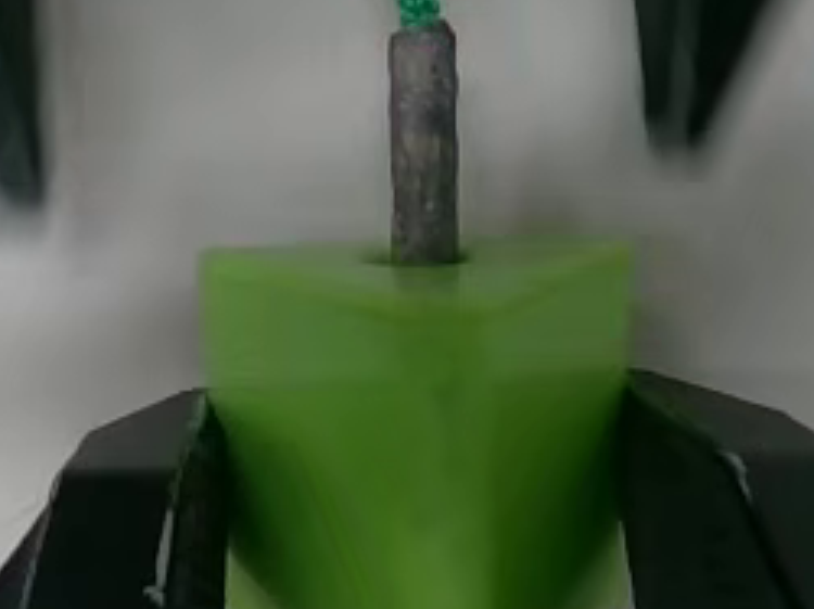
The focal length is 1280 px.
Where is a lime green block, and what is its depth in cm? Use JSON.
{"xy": [415, 418], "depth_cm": 7.6}
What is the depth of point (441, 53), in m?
0.092
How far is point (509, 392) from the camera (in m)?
0.079
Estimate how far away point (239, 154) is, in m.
0.099
